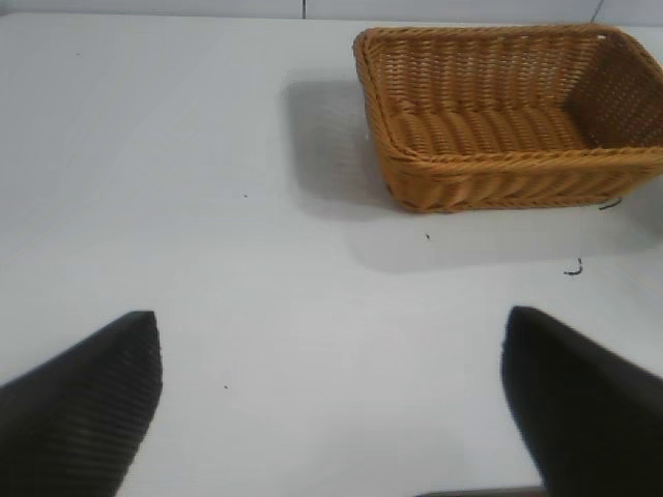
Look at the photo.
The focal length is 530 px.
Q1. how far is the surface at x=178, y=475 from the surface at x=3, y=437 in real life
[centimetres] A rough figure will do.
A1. 30

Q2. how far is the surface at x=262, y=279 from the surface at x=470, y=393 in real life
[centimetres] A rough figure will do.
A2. 18

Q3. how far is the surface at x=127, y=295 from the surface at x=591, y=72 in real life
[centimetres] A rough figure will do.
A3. 48

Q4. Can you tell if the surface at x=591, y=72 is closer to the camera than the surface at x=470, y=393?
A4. No.

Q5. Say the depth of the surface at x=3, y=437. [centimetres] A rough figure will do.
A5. 7

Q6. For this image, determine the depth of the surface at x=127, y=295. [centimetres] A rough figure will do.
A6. 41

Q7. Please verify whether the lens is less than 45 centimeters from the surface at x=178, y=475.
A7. Yes.

